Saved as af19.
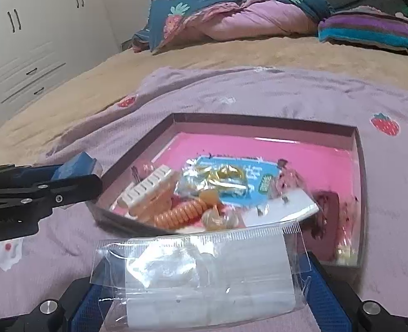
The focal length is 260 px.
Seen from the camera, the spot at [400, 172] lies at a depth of 270 mm.
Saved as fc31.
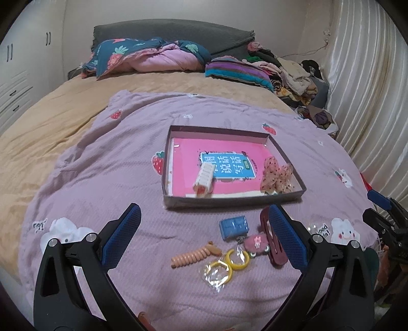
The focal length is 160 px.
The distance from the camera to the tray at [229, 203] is 266 mm.
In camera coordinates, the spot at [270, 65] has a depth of 1415 mm.
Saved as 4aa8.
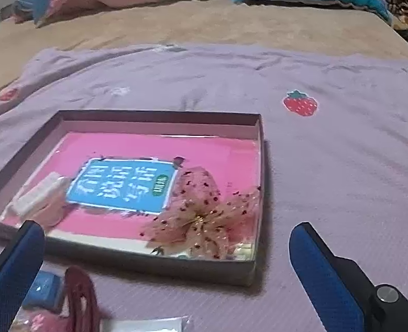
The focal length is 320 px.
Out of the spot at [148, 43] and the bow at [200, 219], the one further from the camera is the spot at [148, 43].
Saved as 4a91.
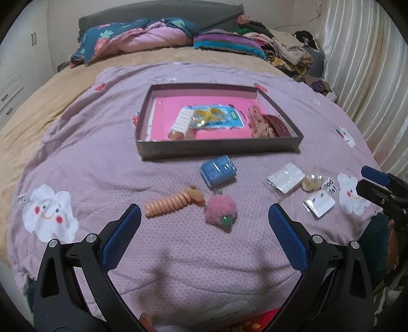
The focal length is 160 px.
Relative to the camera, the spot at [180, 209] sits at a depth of 192 mm.
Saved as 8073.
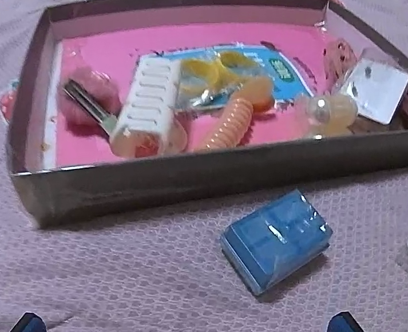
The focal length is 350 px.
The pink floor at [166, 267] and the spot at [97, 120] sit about 100 mm from each other.
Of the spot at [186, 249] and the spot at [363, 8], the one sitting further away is the spot at [363, 8].
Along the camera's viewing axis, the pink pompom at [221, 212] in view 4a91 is 165 mm out.
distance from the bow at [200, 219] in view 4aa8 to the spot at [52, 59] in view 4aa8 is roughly 608 mm
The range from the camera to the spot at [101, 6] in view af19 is 2330 mm.
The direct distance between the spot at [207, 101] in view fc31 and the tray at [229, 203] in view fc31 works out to 515 mm.
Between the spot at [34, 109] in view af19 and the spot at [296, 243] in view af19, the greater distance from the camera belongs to the spot at [34, 109] in view af19.
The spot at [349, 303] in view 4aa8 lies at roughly 79 mm from the camera.
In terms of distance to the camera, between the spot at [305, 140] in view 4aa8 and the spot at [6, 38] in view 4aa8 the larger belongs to the spot at [6, 38] in view 4aa8.
